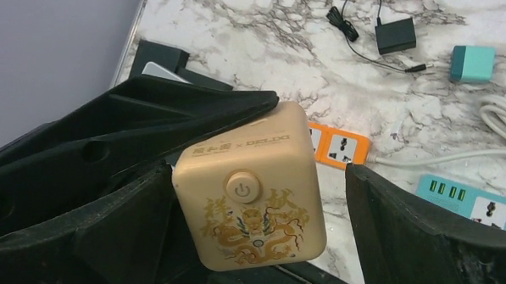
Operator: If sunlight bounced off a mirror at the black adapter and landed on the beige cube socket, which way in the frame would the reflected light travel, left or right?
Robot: left
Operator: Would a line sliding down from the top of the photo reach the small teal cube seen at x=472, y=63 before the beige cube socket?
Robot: yes
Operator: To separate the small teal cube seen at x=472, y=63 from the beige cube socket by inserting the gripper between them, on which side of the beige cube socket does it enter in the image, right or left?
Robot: right
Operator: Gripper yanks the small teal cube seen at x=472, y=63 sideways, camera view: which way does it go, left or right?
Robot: left
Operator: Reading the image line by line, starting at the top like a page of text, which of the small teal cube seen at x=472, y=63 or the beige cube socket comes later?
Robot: the beige cube socket
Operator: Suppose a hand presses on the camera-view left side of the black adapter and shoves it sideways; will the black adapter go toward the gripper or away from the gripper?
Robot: away from the gripper
